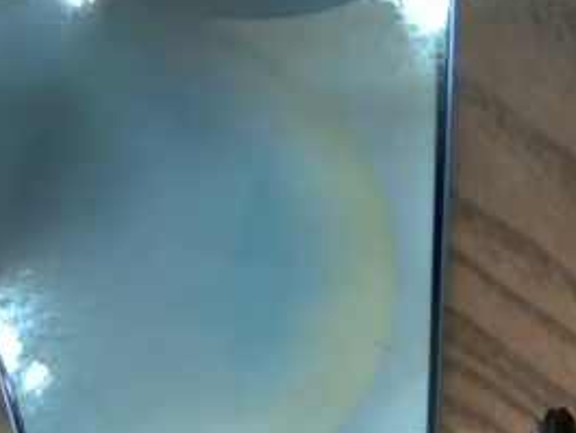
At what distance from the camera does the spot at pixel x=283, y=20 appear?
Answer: The camera is 9.6 cm from the spot at pixel x=283, y=20.
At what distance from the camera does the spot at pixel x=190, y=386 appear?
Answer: The camera is 11.9 cm from the spot at pixel x=190, y=386.
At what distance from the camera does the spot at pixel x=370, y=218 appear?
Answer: The camera is 11.1 cm from the spot at pixel x=370, y=218.
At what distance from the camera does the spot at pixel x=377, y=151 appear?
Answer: The camera is 10.6 cm from the spot at pixel x=377, y=151.
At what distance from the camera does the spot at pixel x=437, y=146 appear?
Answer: The camera is 10.8 cm from the spot at pixel x=437, y=146.
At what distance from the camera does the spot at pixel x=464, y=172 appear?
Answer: The camera is 12.0 cm from the spot at pixel x=464, y=172.
